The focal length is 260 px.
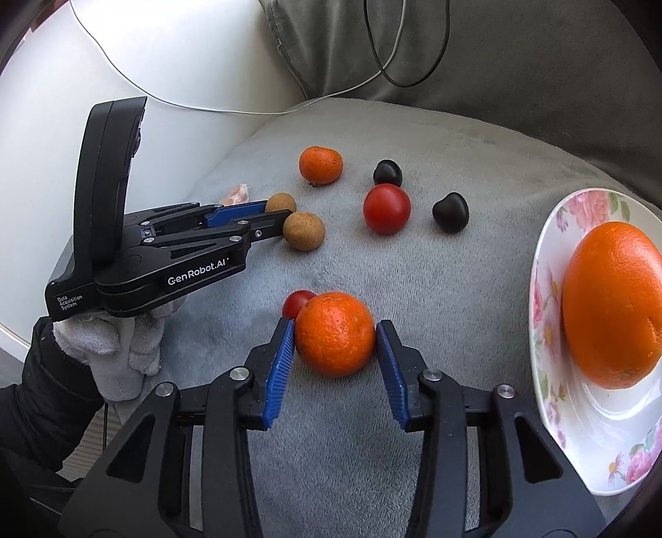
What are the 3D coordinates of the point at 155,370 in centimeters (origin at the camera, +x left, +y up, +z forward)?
(13.3, -8.2, 14.5)

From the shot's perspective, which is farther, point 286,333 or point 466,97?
point 466,97

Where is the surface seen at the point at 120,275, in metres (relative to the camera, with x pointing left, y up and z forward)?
(0.095, -0.006, 0.085)

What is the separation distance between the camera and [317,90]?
1.098 ft

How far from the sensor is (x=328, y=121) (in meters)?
0.273

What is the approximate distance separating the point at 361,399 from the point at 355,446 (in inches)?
0.96

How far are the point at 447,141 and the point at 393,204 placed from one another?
105 millimetres

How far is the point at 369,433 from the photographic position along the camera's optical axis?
0.099 m

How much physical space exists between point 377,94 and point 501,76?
16.5cm

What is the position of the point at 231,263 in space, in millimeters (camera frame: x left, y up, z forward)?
(54, -1, 129)

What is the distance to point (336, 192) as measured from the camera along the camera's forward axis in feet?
0.651

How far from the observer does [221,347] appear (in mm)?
150

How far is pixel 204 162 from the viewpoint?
305mm

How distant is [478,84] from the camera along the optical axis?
0.180 metres

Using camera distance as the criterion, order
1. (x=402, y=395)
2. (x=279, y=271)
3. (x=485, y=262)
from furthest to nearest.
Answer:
(x=279, y=271) → (x=485, y=262) → (x=402, y=395)

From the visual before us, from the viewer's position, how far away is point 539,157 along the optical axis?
151mm

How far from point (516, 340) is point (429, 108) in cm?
26.5

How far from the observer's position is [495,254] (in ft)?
0.419

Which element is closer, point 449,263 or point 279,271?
point 449,263

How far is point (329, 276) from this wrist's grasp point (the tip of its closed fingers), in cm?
4.0

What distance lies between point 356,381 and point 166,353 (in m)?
0.151

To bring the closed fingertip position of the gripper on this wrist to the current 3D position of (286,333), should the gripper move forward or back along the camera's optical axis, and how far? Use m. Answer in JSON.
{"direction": "back", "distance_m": 0.024}

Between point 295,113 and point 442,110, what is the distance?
0.662 ft

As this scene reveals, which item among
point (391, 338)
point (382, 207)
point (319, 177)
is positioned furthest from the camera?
point (319, 177)

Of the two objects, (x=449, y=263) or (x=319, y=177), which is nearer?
(x=449, y=263)

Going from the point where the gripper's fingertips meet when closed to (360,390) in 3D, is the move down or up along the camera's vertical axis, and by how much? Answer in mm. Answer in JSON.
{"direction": "down", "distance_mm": 27}

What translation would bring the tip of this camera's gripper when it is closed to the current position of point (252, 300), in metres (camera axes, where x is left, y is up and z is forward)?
(0.055, 0.010, 0.036)
